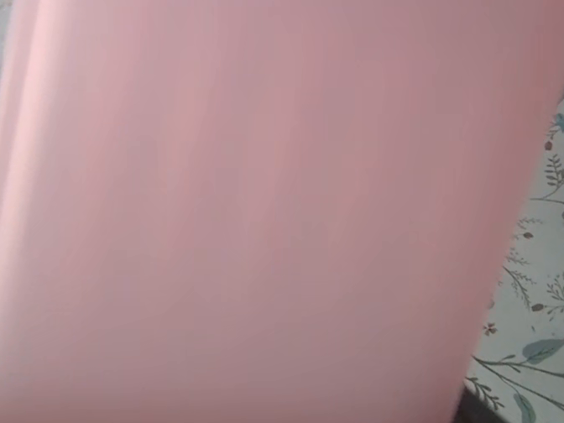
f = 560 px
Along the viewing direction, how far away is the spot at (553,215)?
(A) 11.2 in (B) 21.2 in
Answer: B
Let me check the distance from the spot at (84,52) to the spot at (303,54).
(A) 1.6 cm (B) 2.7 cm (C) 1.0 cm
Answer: B
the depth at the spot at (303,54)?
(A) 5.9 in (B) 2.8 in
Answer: B
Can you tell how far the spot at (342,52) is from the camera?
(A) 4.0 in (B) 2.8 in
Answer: B
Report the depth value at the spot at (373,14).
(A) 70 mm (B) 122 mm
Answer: A
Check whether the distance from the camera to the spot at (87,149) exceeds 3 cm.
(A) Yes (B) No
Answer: A
